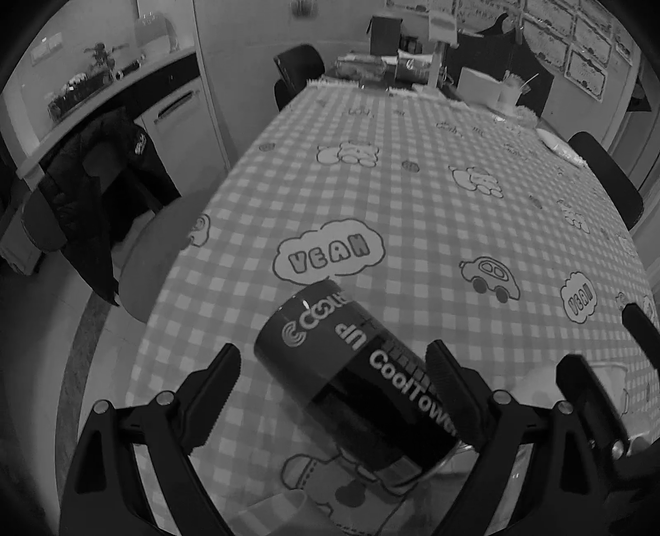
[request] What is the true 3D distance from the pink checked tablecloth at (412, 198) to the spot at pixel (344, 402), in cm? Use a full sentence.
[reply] The pink checked tablecloth at (412, 198) and the spot at pixel (344, 402) are 22.1 cm apart.
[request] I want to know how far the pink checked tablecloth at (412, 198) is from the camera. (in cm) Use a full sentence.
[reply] Seen from the camera, the pink checked tablecloth at (412, 198) lies at a depth of 25.4 cm.
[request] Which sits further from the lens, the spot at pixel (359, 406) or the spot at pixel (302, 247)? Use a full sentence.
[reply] Of the two, the spot at pixel (302, 247) and the spot at pixel (359, 406), the farther is the spot at pixel (302, 247).
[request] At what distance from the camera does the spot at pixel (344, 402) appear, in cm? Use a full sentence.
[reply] Looking through the camera, the spot at pixel (344, 402) is about 10.1 cm away.
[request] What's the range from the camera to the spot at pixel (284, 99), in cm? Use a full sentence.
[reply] The picture puts the spot at pixel (284, 99) at a depth of 51.4 cm.
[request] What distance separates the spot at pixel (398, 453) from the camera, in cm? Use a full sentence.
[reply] The distance from the camera to the spot at pixel (398, 453) is 8.8 cm.
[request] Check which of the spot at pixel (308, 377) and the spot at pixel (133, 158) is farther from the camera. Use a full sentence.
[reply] Between the spot at pixel (133, 158) and the spot at pixel (308, 377), the one that lies farther from the camera is the spot at pixel (133, 158).
